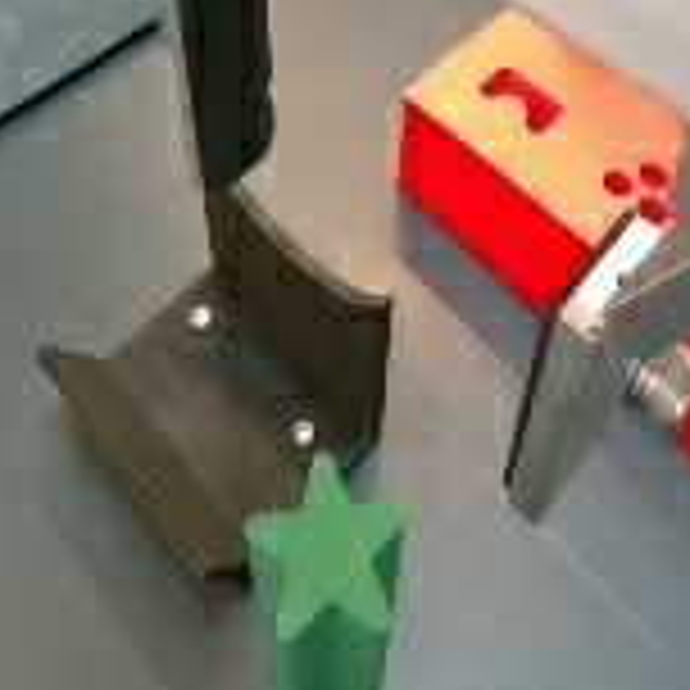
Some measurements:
[request] Which is at less depth: the spot at column 111, row 510 or the spot at column 24, row 292?
[reply] The spot at column 111, row 510 sits closer.
[request] Of the spot at column 315, row 474 and the spot at column 329, row 288, which is a longer way from the camera?
[reply] The spot at column 329, row 288 is the more distant one.
[request] For the log: distance between the spot at column 669, row 133 and the board at column 215, row 388?
[reply] Best guess: 0.257 meters.
